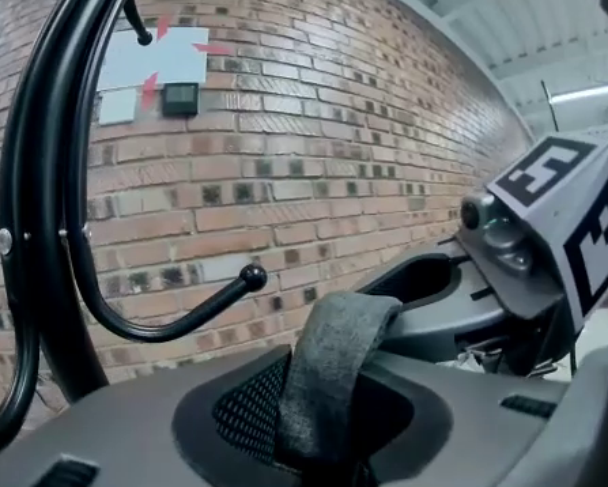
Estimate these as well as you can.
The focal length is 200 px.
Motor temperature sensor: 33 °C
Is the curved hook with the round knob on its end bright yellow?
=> No, the curved hook with the round knob is black.
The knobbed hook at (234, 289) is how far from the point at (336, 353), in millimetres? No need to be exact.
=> 85 mm
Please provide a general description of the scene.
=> The view shows a brick wall with pale sheets and red marks on it, and a black rack with curved, knobbed hooks stands on the left. In the foreground is a grey object with dark mesh and a grey fabric loop. On the right is a device bearing black-and-white square markers, beneath a pale ceiling.
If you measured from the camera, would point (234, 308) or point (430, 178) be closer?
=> Point (234, 308)
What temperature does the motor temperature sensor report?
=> The motor temperature sensor reports 33 °C.
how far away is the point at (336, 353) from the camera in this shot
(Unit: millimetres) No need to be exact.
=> 86 mm
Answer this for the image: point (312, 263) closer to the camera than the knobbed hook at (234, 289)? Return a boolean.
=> False
